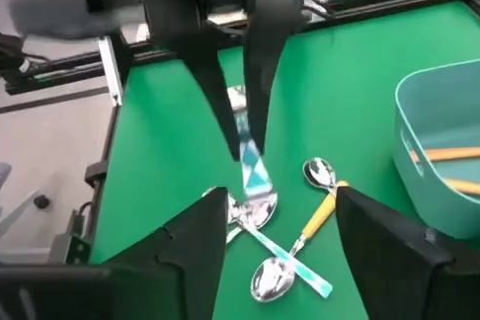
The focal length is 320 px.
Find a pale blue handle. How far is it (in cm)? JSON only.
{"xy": [320, 284], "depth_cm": 35.7}
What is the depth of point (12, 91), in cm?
71.1
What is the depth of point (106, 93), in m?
2.084
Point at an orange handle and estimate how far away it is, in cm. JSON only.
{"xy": [478, 190], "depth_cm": 39.1}
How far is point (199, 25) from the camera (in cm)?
15.1
